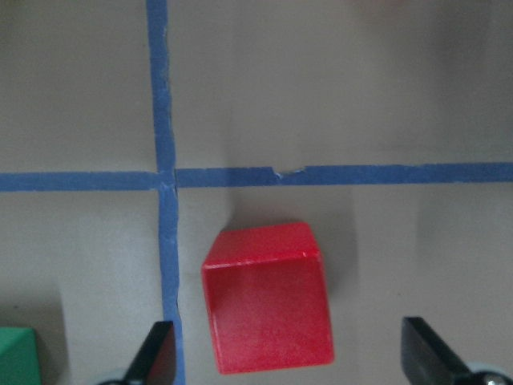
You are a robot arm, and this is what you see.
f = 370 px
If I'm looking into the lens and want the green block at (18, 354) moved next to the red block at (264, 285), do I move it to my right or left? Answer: left
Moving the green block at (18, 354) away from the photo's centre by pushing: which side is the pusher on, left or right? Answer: right
